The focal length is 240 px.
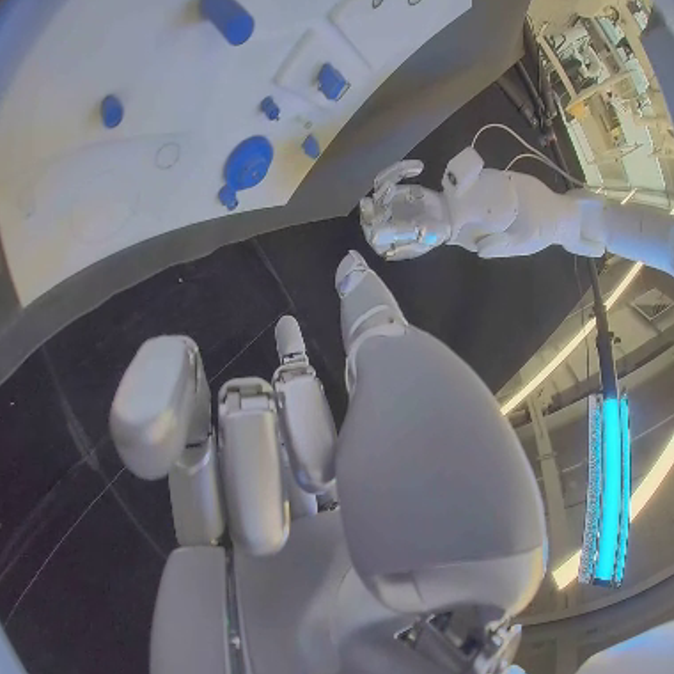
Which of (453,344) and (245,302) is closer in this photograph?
(245,302)

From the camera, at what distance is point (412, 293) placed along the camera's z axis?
99.5 cm

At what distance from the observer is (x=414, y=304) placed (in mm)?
1004

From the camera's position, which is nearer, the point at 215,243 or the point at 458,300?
the point at 215,243

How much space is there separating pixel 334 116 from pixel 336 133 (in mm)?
45

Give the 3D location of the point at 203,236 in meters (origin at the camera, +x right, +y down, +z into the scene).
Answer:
(-0.192, -0.118, 0.307)

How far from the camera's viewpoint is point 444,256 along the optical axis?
0.936m

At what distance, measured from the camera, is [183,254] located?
29.9 cm

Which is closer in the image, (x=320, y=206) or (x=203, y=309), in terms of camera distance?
(x=320, y=206)

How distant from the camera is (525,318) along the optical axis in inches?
38.90

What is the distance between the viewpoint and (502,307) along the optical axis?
38.33 inches

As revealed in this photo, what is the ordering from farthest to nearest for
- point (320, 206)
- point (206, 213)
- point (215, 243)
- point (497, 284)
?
point (497, 284) → point (320, 206) → point (215, 243) → point (206, 213)

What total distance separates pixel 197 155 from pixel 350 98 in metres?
0.201

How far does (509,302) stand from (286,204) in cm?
107.1

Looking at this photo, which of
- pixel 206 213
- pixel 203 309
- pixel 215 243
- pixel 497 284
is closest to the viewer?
pixel 206 213

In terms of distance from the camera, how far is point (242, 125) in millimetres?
198

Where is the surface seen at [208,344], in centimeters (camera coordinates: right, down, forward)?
(-40.7, 1.3, 70.0)

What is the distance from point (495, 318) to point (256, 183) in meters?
1.124

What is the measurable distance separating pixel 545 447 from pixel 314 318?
2.526 m

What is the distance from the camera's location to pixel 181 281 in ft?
2.176

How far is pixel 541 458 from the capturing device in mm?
1712

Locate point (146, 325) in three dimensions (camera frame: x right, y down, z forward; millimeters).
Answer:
(-549, -40, 569)

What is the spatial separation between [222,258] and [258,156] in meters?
0.622
